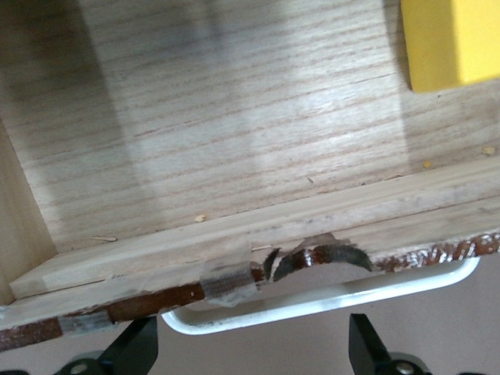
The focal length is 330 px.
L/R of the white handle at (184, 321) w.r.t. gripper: left
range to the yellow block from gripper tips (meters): 0.155
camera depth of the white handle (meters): 0.174
